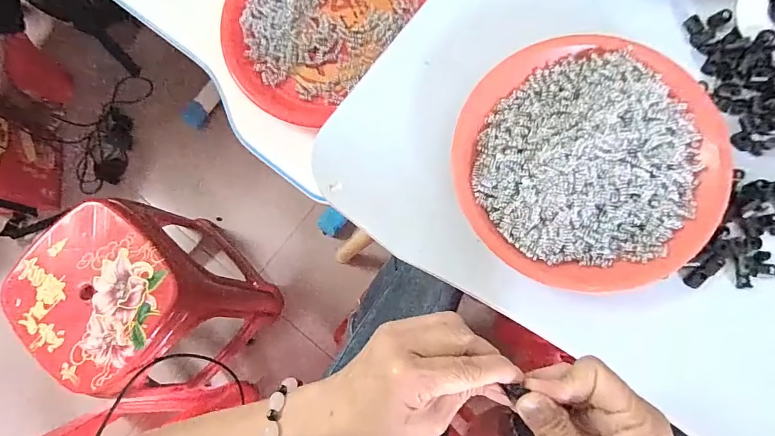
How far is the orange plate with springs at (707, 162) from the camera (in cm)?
33.1
